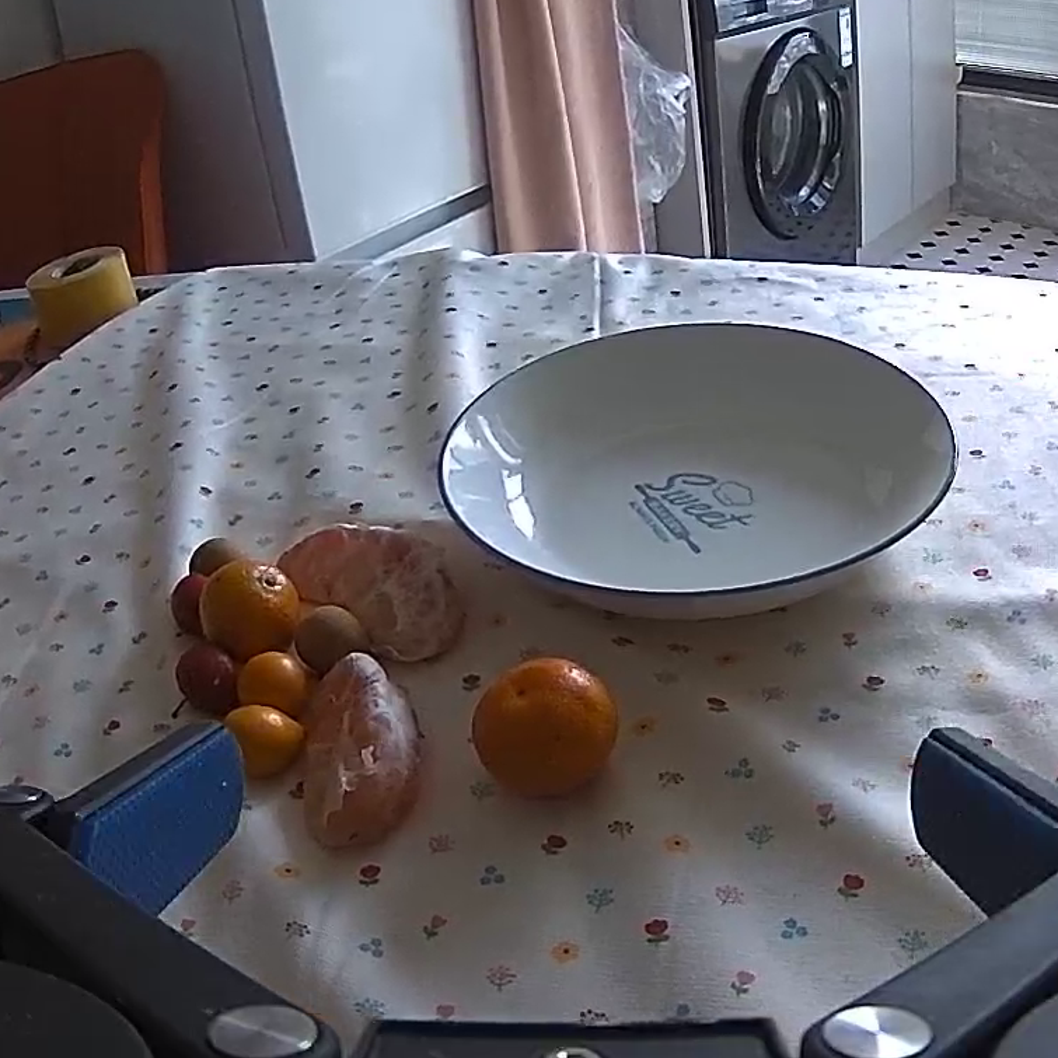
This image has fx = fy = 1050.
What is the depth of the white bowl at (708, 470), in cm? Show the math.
Physical size ≈ 20.3 cm
Opposite edges: (440, 470), (953, 470)
Size in the image = 953 − 440 = 513 px
Depth = focal length × physical size / size in the image = 1050 × 20.3 / 513 = 41.5 cm
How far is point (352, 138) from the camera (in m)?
1.237
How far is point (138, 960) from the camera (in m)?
0.063
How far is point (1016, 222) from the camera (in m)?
2.709
